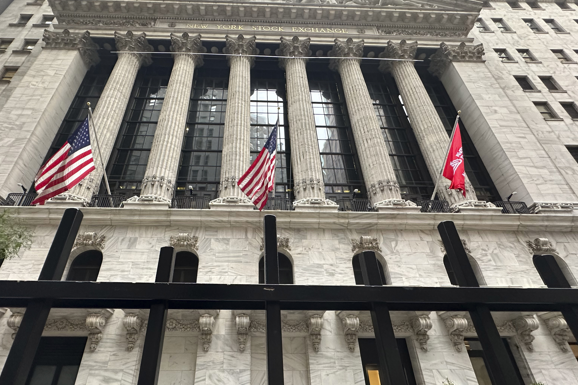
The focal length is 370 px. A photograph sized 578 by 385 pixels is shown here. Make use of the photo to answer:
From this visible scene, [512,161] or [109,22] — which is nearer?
[512,161]

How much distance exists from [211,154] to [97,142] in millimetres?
8197

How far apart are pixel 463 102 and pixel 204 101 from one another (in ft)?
65.3

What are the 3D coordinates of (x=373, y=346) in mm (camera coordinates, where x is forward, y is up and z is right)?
(16383, -6623, 3566)

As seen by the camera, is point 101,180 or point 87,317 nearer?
point 87,317

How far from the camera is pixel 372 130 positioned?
2458 centimetres

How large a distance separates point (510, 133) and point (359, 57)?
471 inches

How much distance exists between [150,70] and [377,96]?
19.2 metres

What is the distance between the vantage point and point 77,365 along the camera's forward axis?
14.4 m

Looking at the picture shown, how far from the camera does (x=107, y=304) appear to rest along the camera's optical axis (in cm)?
296

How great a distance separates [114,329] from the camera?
14566 millimetres

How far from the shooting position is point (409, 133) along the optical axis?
2808 cm

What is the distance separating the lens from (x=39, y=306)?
2.69 meters

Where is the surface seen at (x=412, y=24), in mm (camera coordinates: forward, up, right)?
(32413, 14400, 10476)

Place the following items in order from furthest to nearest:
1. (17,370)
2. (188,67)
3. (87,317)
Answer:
(188,67) → (87,317) → (17,370)

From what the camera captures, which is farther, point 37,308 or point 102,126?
point 102,126

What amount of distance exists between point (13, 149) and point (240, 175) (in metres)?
13.4

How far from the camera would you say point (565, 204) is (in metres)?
21.5

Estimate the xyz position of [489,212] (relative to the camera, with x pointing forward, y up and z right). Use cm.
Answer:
(2044, -104, 1049)

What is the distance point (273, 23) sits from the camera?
3097cm

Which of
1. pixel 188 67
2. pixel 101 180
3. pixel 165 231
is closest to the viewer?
pixel 165 231

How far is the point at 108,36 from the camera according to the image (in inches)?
1117

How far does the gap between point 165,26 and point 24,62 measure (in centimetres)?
1242
